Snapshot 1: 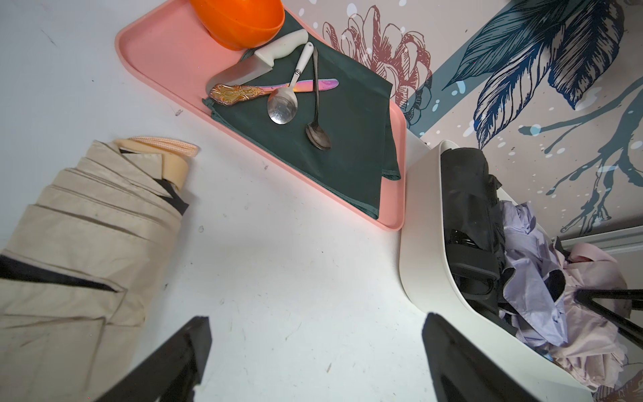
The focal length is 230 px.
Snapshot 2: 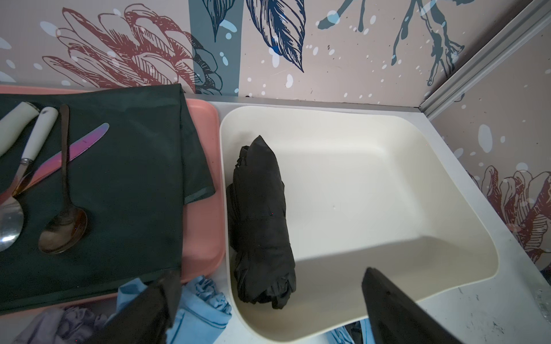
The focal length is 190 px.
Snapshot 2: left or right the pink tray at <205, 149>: Left.
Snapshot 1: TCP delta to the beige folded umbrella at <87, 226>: Left: 12.8 cm / up: 1.7 cm / forward: 4.3 cm.
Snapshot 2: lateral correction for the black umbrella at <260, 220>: Left: 1.3 cm.
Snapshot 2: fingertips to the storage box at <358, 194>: 29.1 cm.
